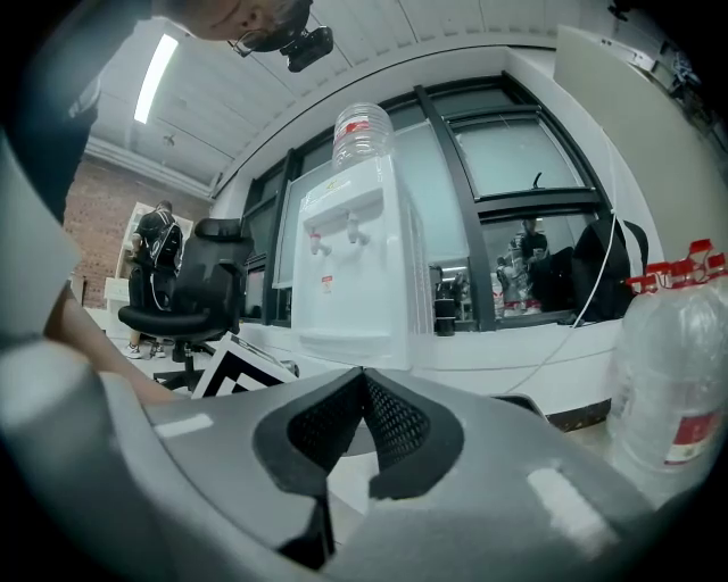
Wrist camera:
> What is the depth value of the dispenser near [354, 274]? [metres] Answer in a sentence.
From where the picture was taken, the dispenser near [354, 274] is about 0.360 m away.
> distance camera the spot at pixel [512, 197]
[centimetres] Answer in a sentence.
Measured from the camera, the spot at pixel [512, 197] is 69.5 cm away.
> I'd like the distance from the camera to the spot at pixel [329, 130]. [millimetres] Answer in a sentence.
The range from the camera to the spot at pixel [329, 130] is 1542 mm.
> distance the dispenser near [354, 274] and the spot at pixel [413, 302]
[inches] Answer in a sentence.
As the crow flies, the dispenser near [354, 274] to the spot at pixel [413, 302] is 5.4 in.
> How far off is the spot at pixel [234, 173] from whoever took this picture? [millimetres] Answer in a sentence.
The distance from the camera to the spot at pixel [234, 173] is 1999 mm.
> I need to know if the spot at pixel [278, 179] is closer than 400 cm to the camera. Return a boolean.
True
